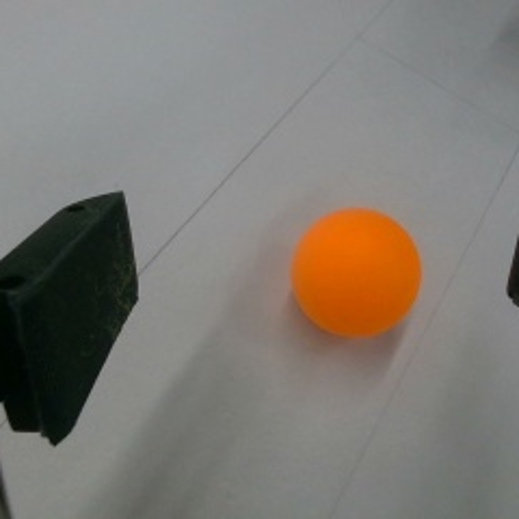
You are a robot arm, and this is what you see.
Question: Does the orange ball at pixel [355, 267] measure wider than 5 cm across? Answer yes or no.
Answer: no

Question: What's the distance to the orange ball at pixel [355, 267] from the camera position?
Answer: The camera is 13.1 cm from the orange ball at pixel [355, 267].

